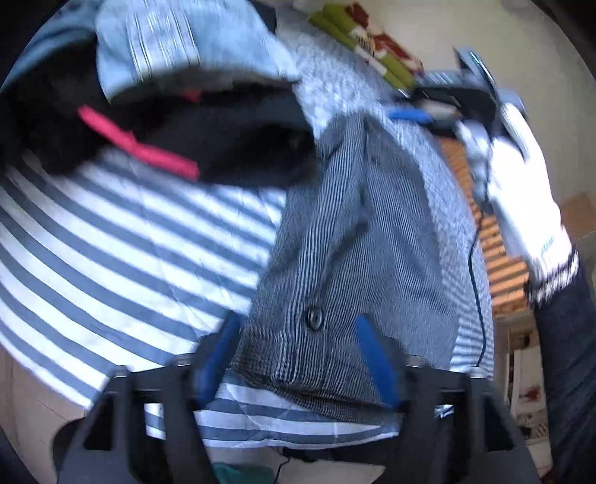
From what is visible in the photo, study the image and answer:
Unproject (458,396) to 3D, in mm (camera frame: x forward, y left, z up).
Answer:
(56, -59, -52)

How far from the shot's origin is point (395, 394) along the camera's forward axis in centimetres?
6.2

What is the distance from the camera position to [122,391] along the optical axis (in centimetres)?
4.9

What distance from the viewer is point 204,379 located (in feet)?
0.208

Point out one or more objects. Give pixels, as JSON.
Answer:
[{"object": "folded grey houndstooth pants", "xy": [358, 238]}]

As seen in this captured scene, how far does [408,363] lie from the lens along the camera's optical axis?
72 millimetres

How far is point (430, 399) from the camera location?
53mm

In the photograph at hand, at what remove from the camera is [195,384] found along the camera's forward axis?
0.199 feet

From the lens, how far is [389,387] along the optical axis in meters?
0.068

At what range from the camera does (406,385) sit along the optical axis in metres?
0.063

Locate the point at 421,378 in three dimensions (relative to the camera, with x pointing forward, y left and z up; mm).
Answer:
(64, -44, -44)
